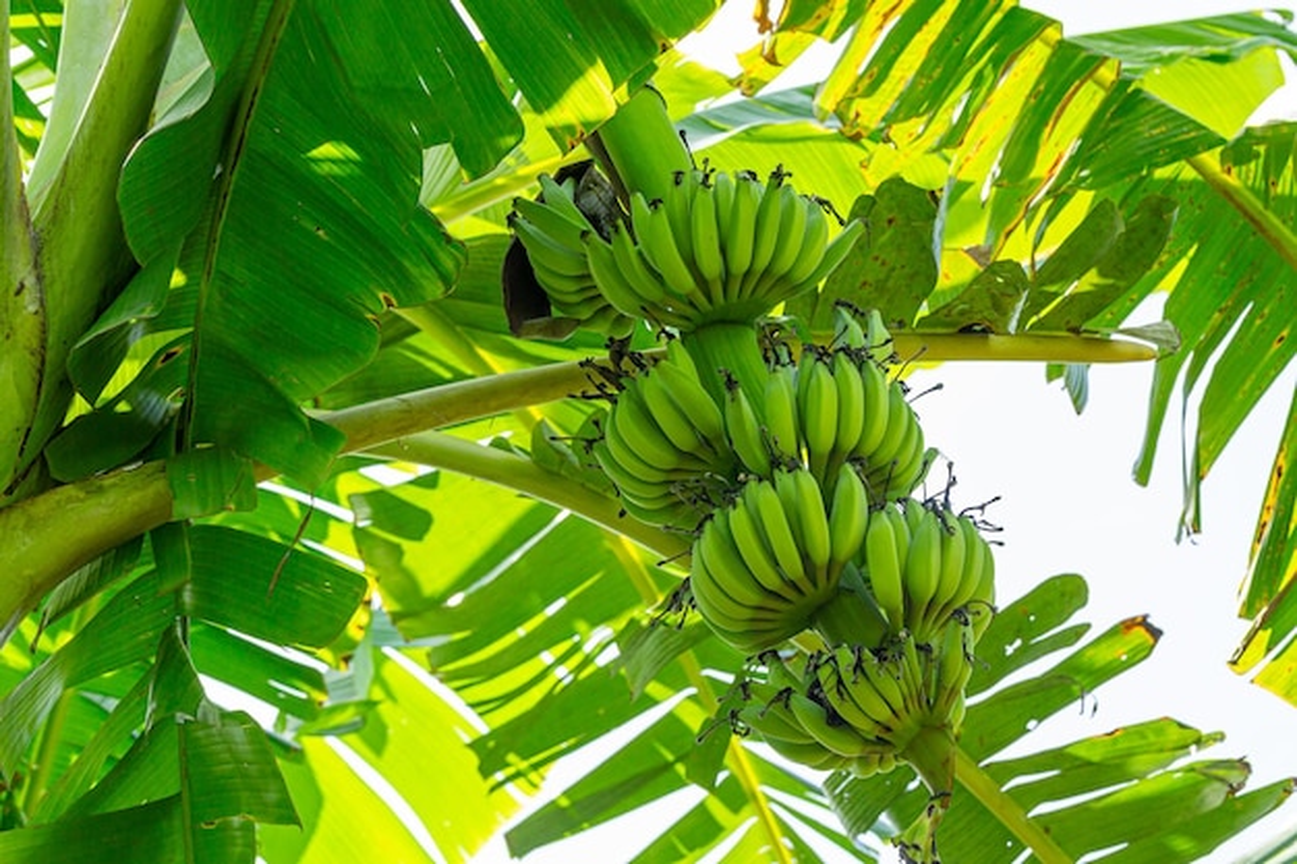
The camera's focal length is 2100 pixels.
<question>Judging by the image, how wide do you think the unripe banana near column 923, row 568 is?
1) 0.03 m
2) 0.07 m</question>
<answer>1</answer>
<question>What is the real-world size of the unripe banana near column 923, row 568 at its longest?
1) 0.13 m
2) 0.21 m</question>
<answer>1</answer>
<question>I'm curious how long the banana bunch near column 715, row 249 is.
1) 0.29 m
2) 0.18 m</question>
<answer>1</answer>
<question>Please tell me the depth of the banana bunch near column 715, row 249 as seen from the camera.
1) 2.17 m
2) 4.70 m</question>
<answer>1</answer>
